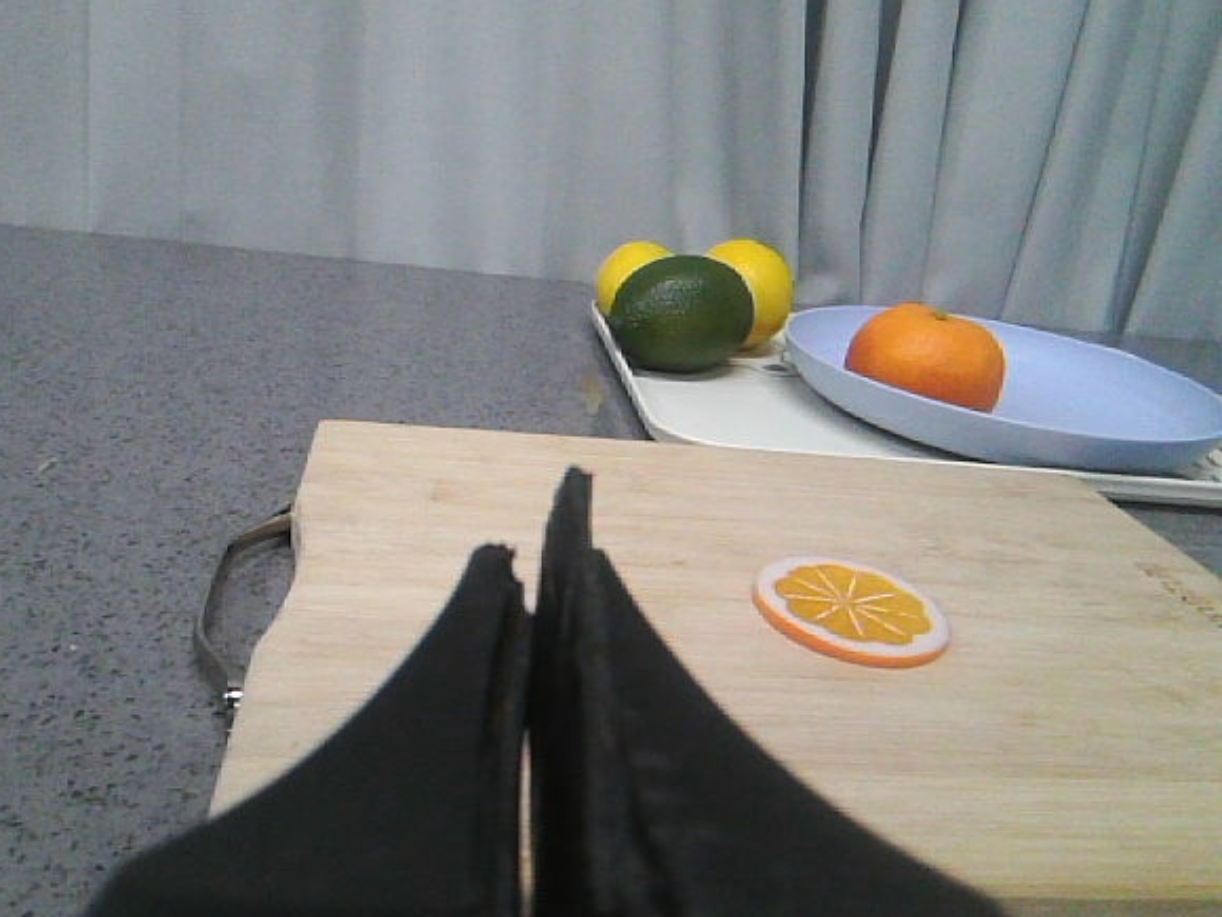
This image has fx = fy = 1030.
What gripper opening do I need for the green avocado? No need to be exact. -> 0.08 m
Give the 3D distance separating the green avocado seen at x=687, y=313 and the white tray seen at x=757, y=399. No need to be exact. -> 0.06 m
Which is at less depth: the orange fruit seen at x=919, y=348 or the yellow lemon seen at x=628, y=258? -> the orange fruit
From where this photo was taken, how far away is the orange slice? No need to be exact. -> 0.31 m
